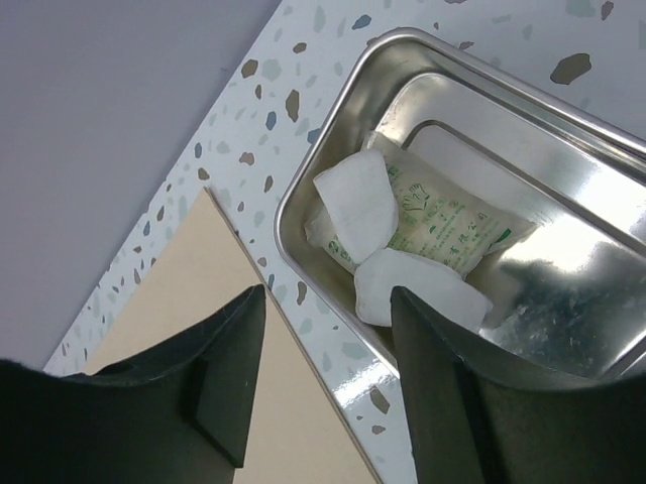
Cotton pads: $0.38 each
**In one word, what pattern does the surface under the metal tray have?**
Speckled

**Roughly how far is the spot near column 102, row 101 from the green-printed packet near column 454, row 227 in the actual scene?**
30.0 cm

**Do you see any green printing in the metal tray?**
Yes, there is green printing on a clear packet in the tray.

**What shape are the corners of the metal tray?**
Rounded

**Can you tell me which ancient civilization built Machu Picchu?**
Machu Picchu was built by the Inca civilization.

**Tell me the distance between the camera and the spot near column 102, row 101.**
32.4 cm

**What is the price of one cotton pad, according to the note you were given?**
$0.38 each

